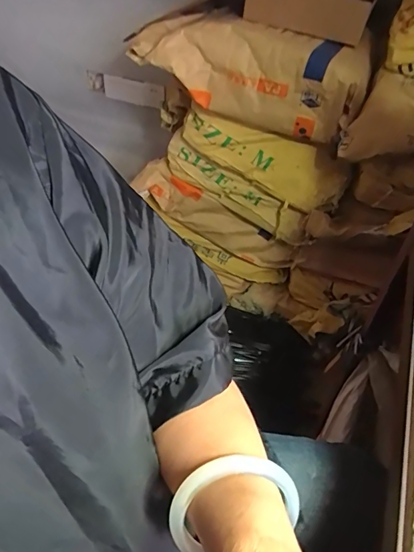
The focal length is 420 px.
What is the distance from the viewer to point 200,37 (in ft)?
3.193

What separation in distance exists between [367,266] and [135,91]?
1.128 meters

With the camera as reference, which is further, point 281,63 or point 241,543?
point 281,63

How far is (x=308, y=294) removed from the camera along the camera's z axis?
1.324 m

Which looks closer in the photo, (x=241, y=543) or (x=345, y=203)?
(x=241, y=543)

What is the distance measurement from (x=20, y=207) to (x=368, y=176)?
3.156 feet

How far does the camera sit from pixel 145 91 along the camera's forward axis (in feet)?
5.507

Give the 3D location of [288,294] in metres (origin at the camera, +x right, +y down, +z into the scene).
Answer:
(0.271, 0.061, 1.403)

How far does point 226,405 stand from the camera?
0.272 m

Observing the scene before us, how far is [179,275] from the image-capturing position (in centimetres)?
30.9

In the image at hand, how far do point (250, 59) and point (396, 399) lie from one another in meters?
0.761

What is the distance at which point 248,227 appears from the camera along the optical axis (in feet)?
4.404

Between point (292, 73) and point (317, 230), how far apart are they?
375 millimetres

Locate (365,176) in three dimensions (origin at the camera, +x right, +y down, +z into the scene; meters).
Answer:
(0.378, -0.236, 1.008)

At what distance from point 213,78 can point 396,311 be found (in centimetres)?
65.3

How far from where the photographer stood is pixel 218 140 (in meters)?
1.096

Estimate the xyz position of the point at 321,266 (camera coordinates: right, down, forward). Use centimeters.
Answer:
(34.6, -2.9, 127.9)

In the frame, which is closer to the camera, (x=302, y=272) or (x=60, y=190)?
(x=60, y=190)

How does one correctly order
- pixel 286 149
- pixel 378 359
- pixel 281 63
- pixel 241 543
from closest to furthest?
pixel 241 543, pixel 378 359, pixel 281 63, pixel 286 149

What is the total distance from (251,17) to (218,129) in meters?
0.262

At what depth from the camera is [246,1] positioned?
96.8 cm

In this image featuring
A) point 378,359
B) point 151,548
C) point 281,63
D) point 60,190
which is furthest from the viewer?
point 281,63

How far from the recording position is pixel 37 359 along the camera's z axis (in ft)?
0.629
